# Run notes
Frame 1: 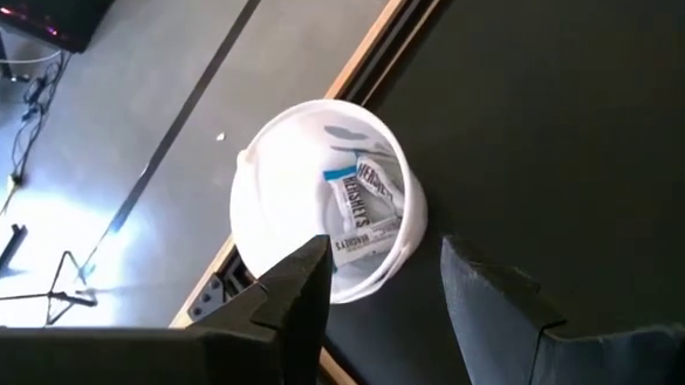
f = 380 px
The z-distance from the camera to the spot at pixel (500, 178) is 12.6 in.
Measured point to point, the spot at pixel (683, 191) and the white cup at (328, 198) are 11.2 in apart.
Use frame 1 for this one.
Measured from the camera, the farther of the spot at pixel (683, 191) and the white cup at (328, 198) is the white cup at (328, 198).
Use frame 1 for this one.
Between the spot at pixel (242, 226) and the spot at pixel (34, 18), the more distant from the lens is the spot at pixel (34, 18).
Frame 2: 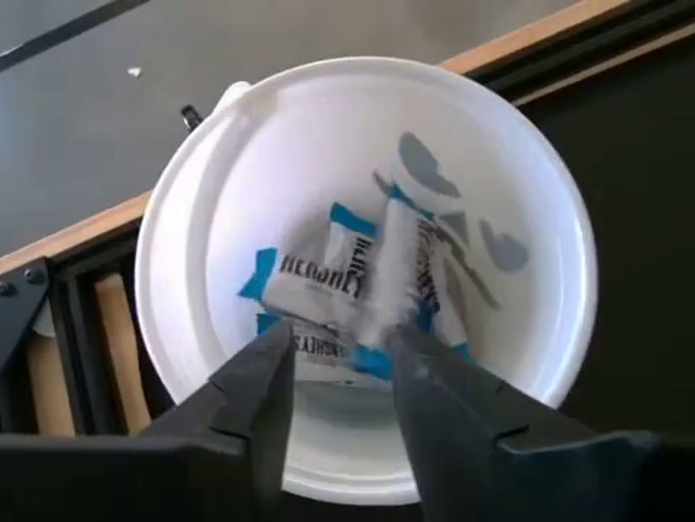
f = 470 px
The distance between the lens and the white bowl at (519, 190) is 6.9 in.
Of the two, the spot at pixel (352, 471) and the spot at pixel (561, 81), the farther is the spot at pixel (561, 81).
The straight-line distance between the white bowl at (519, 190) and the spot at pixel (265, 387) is 5.4 in.
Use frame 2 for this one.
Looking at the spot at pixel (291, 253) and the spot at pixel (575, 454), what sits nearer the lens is the spot at pixel (575, 454).
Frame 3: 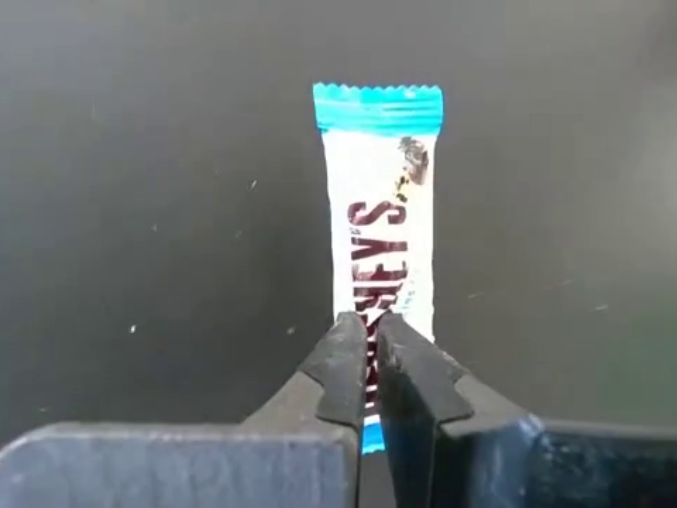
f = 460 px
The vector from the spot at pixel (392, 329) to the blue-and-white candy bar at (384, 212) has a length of 1.1 in.
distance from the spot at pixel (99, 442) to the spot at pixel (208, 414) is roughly 4.1 in
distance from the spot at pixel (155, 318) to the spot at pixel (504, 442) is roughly 4.2 in
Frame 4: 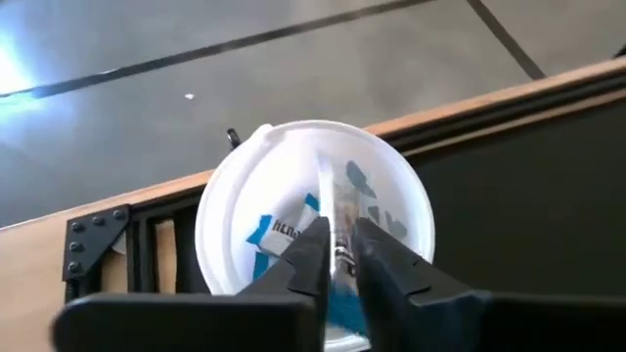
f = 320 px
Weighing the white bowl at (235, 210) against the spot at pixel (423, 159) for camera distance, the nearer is the white bowl at (235, 210).
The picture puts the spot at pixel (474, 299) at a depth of 1.6 in.
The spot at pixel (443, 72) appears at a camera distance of 61.0 in.
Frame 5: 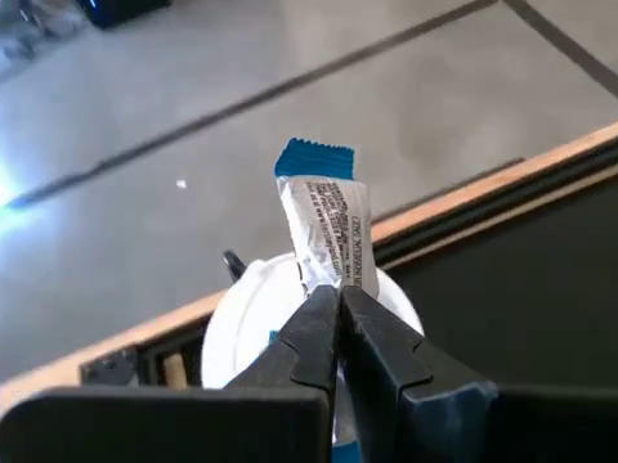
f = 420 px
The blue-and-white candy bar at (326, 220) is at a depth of 4.5 in.
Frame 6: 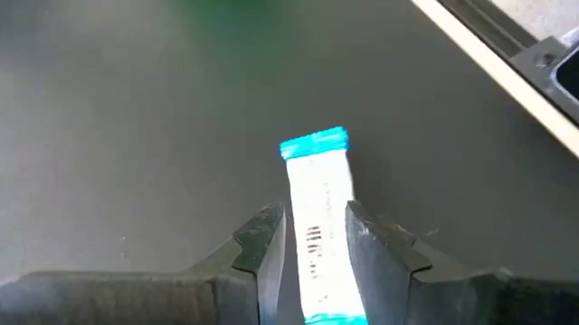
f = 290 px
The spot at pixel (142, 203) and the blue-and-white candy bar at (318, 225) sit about 3.9 in from each other.
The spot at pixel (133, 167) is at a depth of 6.6 in.
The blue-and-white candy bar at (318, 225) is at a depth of 5.1 in.
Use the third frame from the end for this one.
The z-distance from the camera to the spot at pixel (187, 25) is 71.5 in.
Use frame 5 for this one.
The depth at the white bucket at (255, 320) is 13.0 in.
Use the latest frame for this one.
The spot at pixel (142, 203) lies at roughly 6.3 in from the camera.
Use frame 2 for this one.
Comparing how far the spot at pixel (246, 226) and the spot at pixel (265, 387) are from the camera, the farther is the spot at pixel (246, 226).
